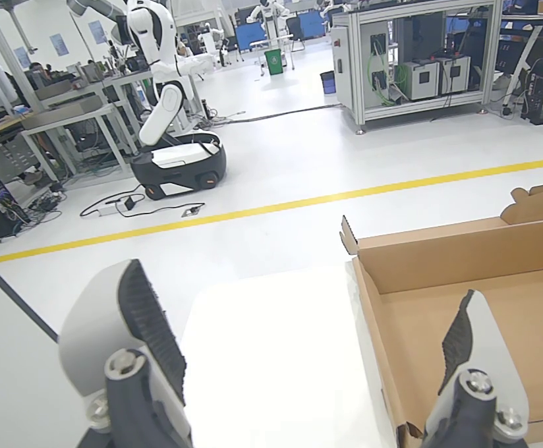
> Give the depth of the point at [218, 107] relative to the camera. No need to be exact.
The range from the camera to the point at [218, 107] is 4.71 metres.
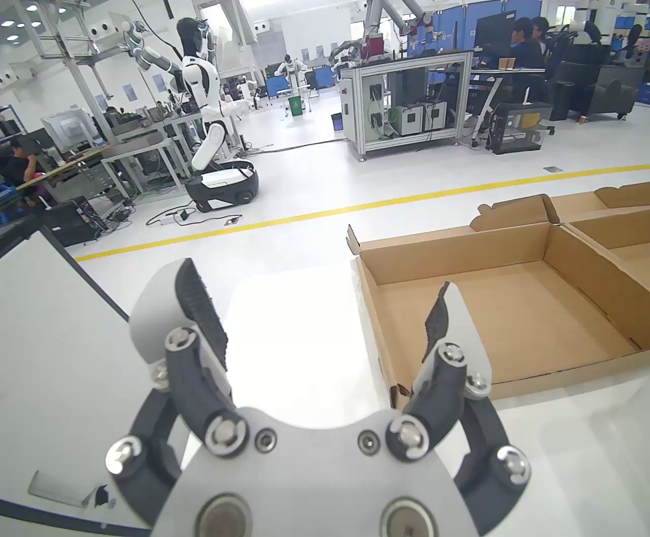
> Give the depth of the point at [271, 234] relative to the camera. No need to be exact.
The range from the camera to the point at [271, 234] is 1.96 metres.
